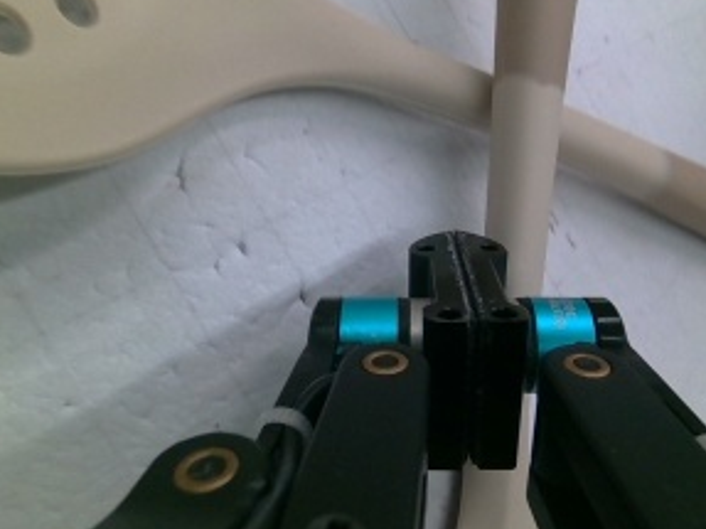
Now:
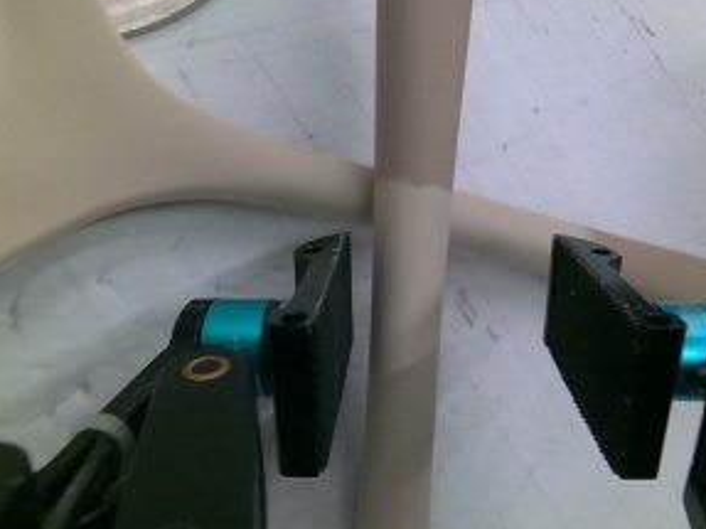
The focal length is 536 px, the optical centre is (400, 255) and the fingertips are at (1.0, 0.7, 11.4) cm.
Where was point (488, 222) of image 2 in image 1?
[586, 137]
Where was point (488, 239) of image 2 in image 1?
[586, 154]
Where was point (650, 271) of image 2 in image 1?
out of view
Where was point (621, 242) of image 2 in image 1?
[694, 169]
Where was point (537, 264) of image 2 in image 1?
[619, 181]
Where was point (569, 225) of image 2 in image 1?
[650, 146]
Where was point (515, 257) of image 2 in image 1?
[604, 171]
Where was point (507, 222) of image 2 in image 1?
[602, 138]
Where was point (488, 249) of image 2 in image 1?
[582, 163]
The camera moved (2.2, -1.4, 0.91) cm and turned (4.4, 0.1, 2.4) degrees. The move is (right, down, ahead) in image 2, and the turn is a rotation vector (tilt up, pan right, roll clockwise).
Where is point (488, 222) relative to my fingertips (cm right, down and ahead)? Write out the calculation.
In image 1: (586, 137)
Lens distortion: small
Corrected for the turn = (586, 137) rotated by (-4.4, -0.1, -2.4) degrees = (578, 172)
Parallax in x = 578 − 488 = 90 px
Pixels from centre = 578 − 400 = 178 px
Depth = (focal length × move right − pixels from centre × move ahead) ÷ parallax = (536 × 2.2 − 178 × 0.91) ÷ 90 = (1179.2 − 161.98) ÷ 90 = 1017.22 ÷ 90 = 11.3 cm
Right of the camera = (x − centre x) × depth ÷ focal length = (488 − 400) × 11.3 ÷ 536 = 1.9 cm
Down from the camera = (y − centre y) × depth ÷ focal length = (222 − 255) × 11.3 ÷ 536 = -0.7 cm
Offset = (right, down, depth) − fingertips = (1.9, -0.7, 11.3) − (1.0, 0.7, 11.4) = (0.9, -1.4, -0.1) cm
Is that point where the fingertips would close? maybe
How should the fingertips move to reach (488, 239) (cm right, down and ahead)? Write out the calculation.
In image 1: (586, 154)
Lens distortion: small
Corrected for the turn = (586, 154) rotated by (-4.4, -0.1, -2.4) degrees = (579, 189)
Parallax in x = 579 − 488 = 91 px
Pixels from centre = 579 − 400 = 179 px
Depth = (focal length × move right − pixels from centre × move ahead) ÷ parallax = (536 × 2.2 − 179 × 0.91) ÷ 91 = (1179.2 − 162.89) ÷ 91 = 1016.31 ÷ 91 = 11.2 cm
Right of the camera = (x − centre x) × depth ÷ focal length = (488 − 400) × 11.2 ÷ 536 = 1.8 cm
Down from the camera = (y − centre y) × depth ÷ focal length = (239 − 255) × 11.2 ÷ 536 = -0.3 cm
Offset = (right, down, depth) − fingertips = (1.8, -0.3, 11.2) − (1.0, 0.7, 11.4) = (0.8, -1.0, -0.2) cm
Is that point where the fingertips would close? maybe
